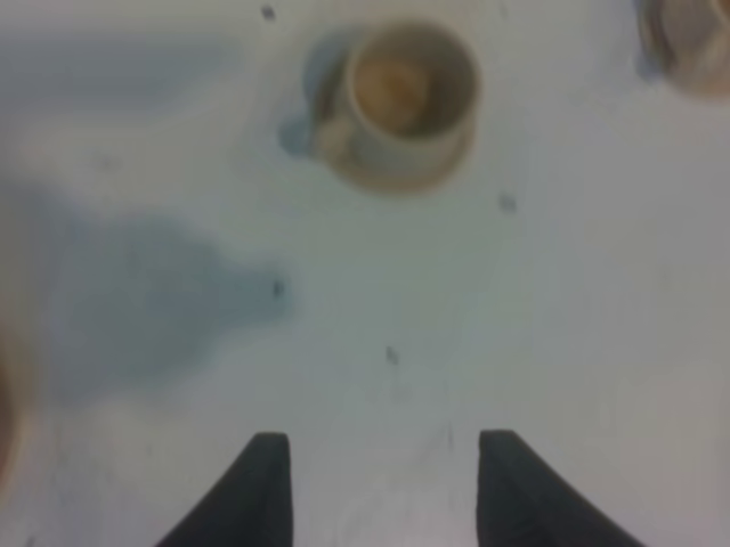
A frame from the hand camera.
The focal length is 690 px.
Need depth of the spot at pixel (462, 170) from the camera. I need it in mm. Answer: 318 millimetres
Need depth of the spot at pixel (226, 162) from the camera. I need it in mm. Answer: 303 millimetres
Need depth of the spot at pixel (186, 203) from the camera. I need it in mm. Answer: 299 millimetres
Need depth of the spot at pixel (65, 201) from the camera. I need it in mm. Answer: 292 millimetres
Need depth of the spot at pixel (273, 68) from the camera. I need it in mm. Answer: 311 millimetres
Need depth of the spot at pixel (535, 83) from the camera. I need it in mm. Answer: 326 millimetres
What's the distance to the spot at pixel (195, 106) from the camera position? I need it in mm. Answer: 304 millimetres
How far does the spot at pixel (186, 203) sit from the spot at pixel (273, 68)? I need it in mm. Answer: 72 millimetres
